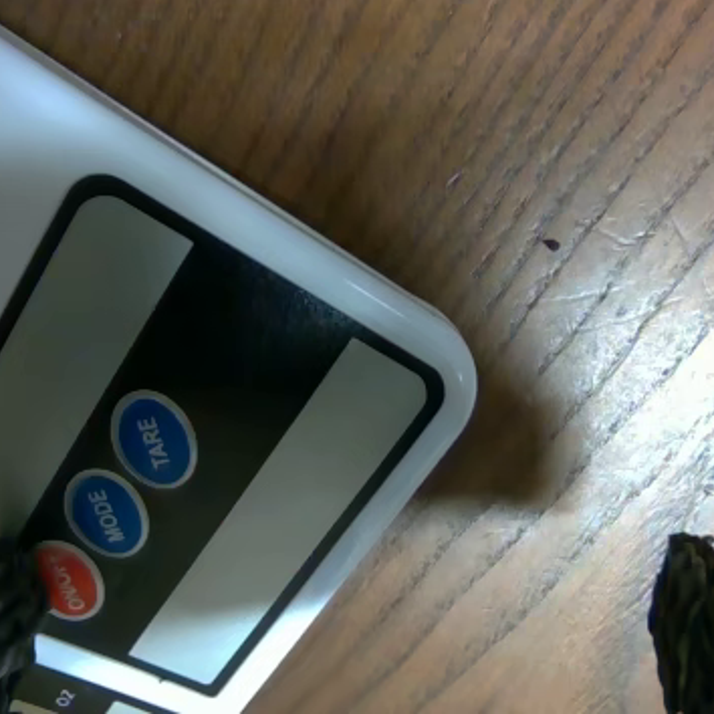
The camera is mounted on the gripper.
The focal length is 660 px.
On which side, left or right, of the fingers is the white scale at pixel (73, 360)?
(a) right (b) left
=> b
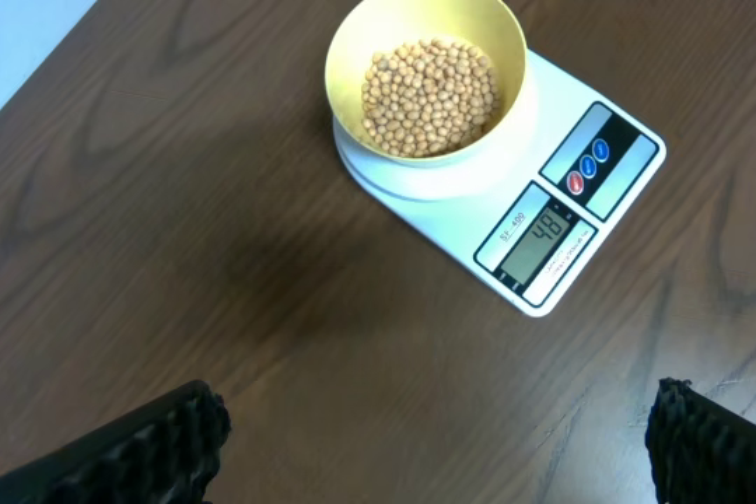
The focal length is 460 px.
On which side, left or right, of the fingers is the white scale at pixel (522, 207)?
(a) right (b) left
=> a
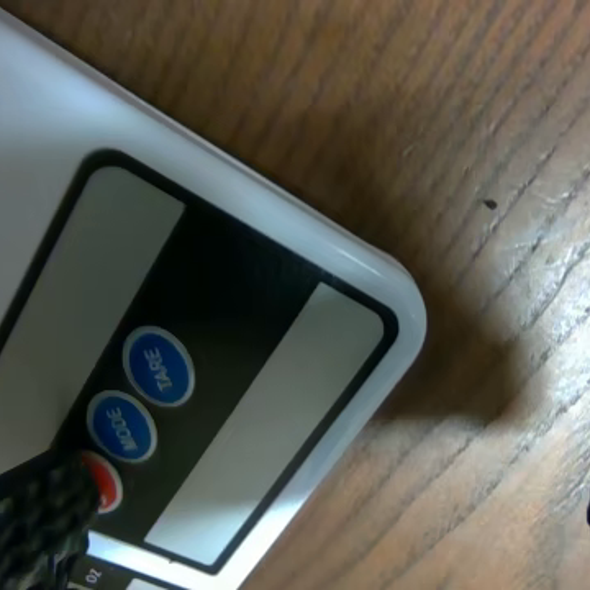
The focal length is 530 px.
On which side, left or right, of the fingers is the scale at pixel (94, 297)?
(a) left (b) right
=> a
